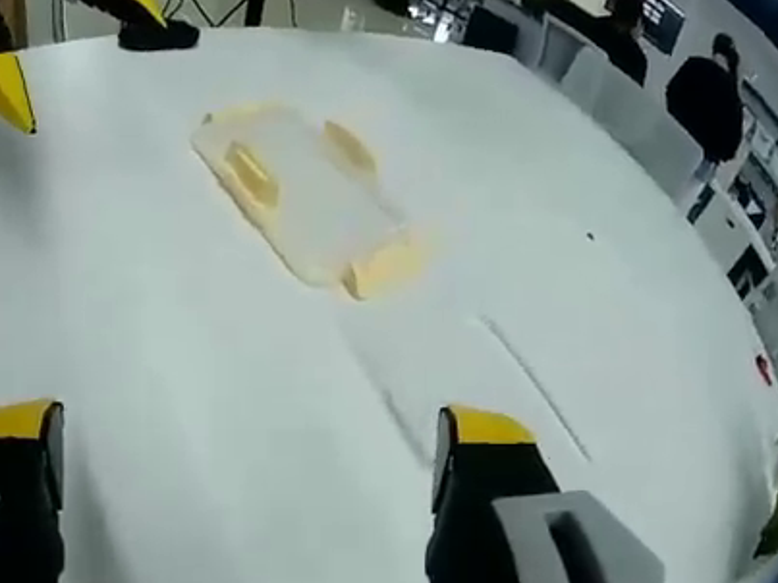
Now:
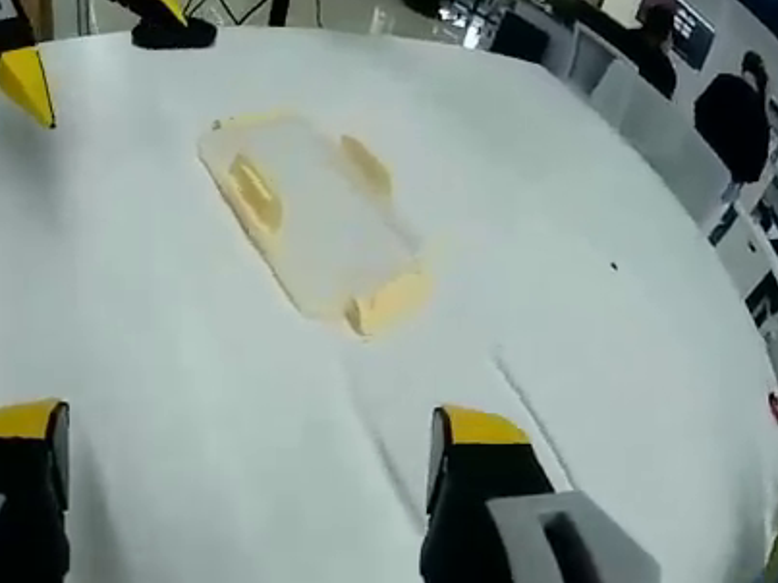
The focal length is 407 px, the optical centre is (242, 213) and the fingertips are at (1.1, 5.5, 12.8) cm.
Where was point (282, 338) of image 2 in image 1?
[285, 305]
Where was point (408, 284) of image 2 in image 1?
[396, 254]
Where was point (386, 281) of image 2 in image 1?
[375, 250]
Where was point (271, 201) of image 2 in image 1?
[267, 182]
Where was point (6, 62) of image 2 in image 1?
out of view
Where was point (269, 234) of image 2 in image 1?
[266, 211]
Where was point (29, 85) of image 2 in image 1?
[10, 92]
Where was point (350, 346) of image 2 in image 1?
[347, 309]
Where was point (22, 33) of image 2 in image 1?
[1, 40]
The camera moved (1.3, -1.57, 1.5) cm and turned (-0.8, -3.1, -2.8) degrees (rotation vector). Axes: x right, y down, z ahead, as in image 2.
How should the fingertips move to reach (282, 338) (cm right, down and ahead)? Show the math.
Match in image 1: (285, 305)
Lens distortion: too large to triangulate
Depth by eye ≈ 21.0 cm
Right of the camera ≈ 2.2 cm
Down from the camera ≈ 6.7 cm
From the fingertips = (right, down, depth) - fingertips = (2.2, 6.7, 21.0) - (1.1, 5.5, 12.8) = (1.1, 1.2, 8.2) cm
Is that point where the fingertips would close? no
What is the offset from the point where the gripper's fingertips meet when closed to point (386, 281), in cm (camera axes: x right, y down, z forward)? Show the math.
Match in image 1: (375, 250)
Lens distortion: small
Without the rotation = (375, 250) rotated by (0.8, 3.1, 2.8) degrees = (398, 252)
Shift in y = 252 - 281 = -29 px
Pixels from centre = 252 - 213 = 39 px
Depth = (focal length × move down - pixels from centre × move ahead) / shift = (407 × (-1.57) - 39 × 1.5) / (-29) = (-638.99 - 58.5) / (-29) = -697.49 / (-29) = 24.1 cm
Right of the camera ≈ 9.0 cm
Down from the camera ≈ 4.3 cm
From the fingertips = (right, down, depth) - fingertips = (9.0, 4.3, 24.1) - (1.1, 5.5, 12.8) = (7.9, -1.2, 11.3) cm
Is that point where the fingertips would close? no
